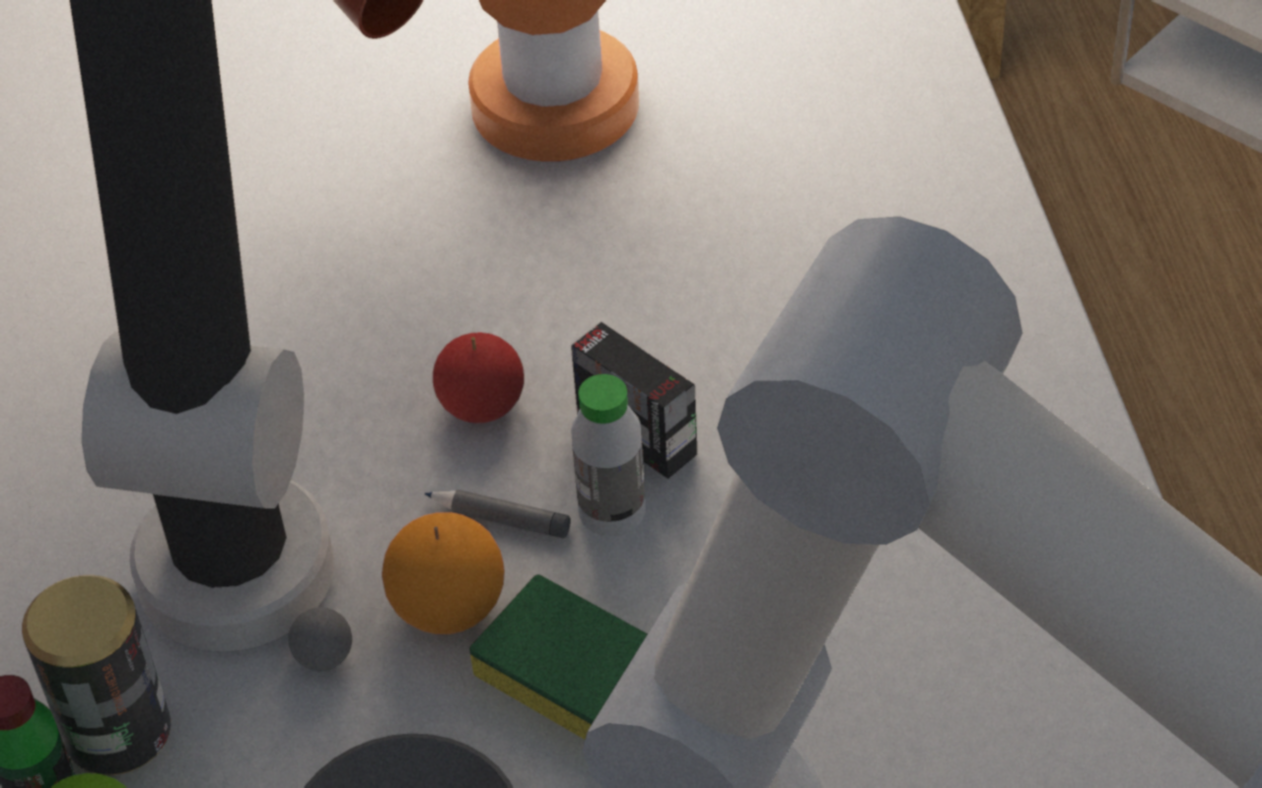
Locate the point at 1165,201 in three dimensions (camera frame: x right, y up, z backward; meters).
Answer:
(0.576, 0.208, -2.646)

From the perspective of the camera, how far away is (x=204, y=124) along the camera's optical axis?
1.34 metres

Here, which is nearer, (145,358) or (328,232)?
(145,358)

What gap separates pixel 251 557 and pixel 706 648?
0.40 meters

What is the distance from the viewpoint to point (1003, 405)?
105.1 centimetres

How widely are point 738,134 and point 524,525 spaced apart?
0.41m

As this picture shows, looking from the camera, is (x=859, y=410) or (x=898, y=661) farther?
(x=898, y=661)

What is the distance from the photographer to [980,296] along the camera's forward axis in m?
1.07

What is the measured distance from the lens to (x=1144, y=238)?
2.61 m

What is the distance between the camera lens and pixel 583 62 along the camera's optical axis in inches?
71.40

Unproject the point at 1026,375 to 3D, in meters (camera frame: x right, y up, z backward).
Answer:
(0.271, 0.012, -1.681)

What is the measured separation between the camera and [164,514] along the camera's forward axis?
4.952 feet

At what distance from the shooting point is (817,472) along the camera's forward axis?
3.492 ft

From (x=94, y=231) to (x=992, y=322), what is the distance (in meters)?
0.93

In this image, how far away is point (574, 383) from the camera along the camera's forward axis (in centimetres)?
164.9

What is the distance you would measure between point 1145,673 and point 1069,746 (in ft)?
1.52

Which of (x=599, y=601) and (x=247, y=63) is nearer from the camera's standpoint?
(x=599, y=601)
